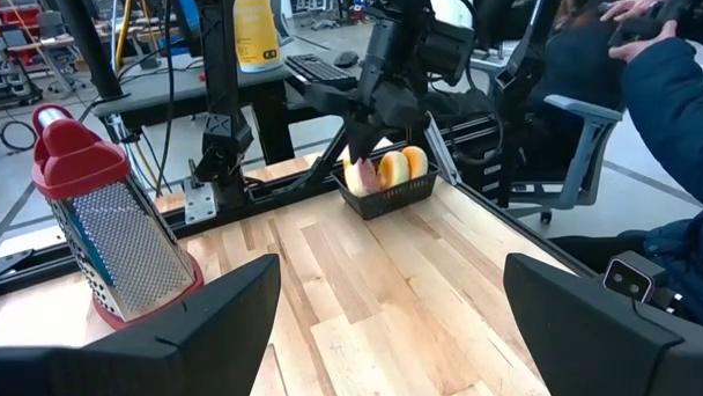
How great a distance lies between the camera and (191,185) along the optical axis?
26.88 inches

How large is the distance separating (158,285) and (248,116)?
0.616 m

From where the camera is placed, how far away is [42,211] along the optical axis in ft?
8.562

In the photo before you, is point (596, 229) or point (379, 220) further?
point (596, 229)

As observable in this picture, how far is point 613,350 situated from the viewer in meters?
0.066

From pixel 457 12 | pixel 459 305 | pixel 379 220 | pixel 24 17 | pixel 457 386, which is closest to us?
pixel 457 386

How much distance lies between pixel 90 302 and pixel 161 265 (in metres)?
0.154

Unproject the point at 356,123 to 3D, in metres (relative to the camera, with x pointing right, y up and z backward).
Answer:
(0.007, 0.105, -0.527)

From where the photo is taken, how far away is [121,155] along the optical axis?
39.0 centimetres

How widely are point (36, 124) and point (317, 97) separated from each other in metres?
0.296

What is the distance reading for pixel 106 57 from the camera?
79.7 centimetres

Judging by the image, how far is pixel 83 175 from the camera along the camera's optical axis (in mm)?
363

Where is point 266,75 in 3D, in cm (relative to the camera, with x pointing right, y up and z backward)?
(-20.4, 29.2, -90.4)

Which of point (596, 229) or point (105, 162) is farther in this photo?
point (596, 229)

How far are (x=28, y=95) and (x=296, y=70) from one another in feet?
16.784

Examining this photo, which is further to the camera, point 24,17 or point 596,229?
point 24,17

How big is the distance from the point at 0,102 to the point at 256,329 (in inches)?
236.71

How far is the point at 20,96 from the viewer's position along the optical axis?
4.501 metres

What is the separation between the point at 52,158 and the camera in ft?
1.141

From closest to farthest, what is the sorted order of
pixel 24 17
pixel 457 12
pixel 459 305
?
pixel 459 305 < pixel 457 12 < pixel 24 17

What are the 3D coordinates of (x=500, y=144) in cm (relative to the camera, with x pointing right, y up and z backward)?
(31.8, 11.5, -79.2)

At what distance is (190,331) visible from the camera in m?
0.063

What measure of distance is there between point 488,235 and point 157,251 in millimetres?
428
